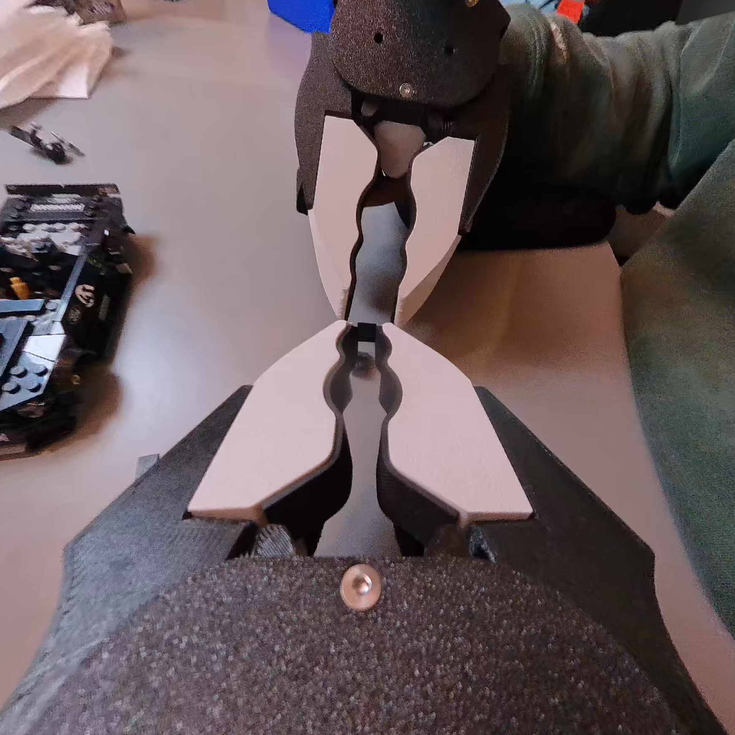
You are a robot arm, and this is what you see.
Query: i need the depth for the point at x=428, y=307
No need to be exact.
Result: 9 inches
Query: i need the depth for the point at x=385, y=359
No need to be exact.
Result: 4 inches
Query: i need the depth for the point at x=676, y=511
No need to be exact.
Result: 7 inches
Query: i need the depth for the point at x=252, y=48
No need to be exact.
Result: 17 inches
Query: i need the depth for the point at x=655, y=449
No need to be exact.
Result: 7 inches
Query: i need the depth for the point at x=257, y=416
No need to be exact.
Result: 3 inches
